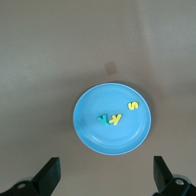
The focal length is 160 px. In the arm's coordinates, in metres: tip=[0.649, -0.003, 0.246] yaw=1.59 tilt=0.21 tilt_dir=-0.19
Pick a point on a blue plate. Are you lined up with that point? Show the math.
Blue plate: at (112, 141)
Going straight down, the gripper lands at: (117, 96)
Gap right in the picture ≈ -0.017 m
Gap up in the picture ≈ -0.128 m
Picture right, in the arm's axes = (cos(yaw), sin(yaw)) = (cos(1.59), sin(1.59)) = (-0.019, 1.000)
Picture up, in the arm's axes = (-sin(yaw), cos(yaw)) = (-1.000, -0.019)
Move = gap right × picture right + gap up × picture up = -0.017 × (-0.019, 1.000) + (-0.128) × (-1.000, -0.019) = (0.128, -0.015) m
Target = tip + move = (0.649, -0.003) + (0.128, -0.015) = (0.777, -0.018) m
Length of the move = √(0.128² + (-0.015)²) = 0.129 m
Lined up (within 0.02 m)? 0.129 ≥ 0.02, so no
